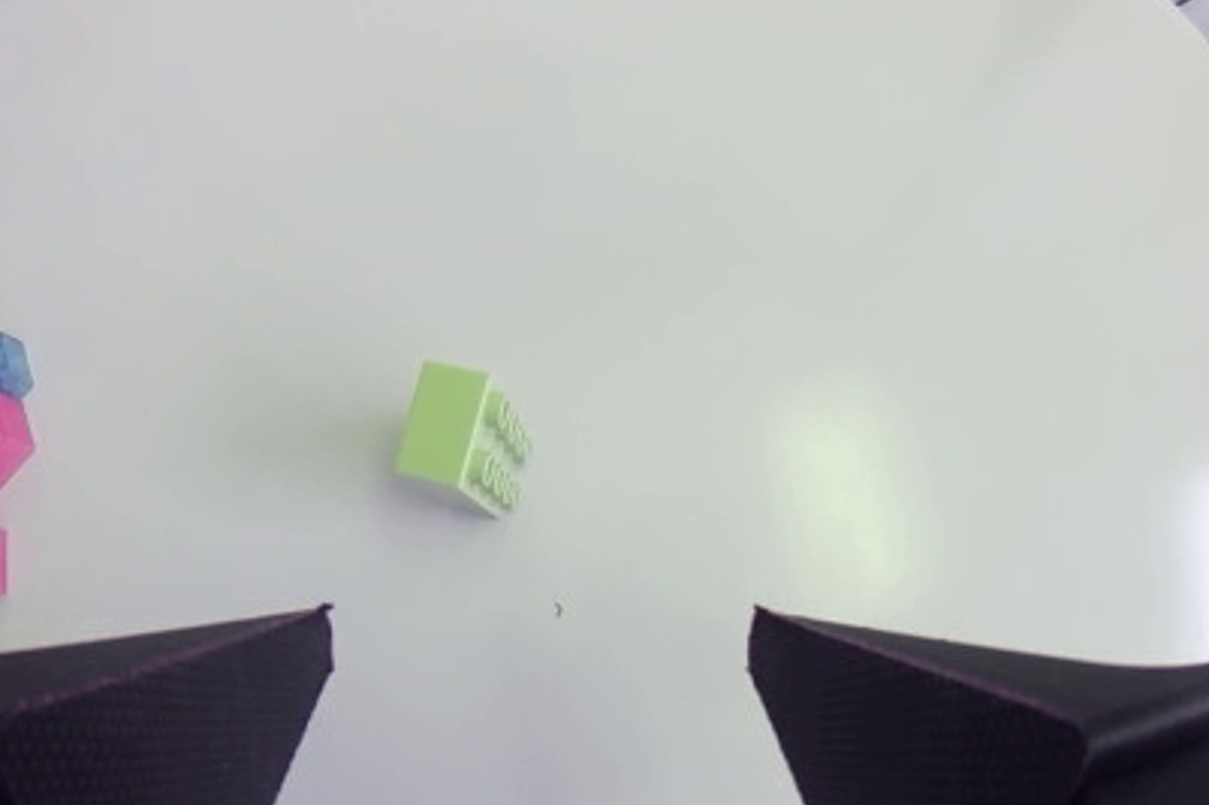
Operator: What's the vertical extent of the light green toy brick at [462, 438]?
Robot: It stands 6.3 cm high.
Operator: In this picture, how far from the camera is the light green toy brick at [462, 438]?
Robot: Approximately 17.3 cm.
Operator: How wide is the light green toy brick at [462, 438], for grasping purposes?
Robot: I'd estimate 3.2 cm.
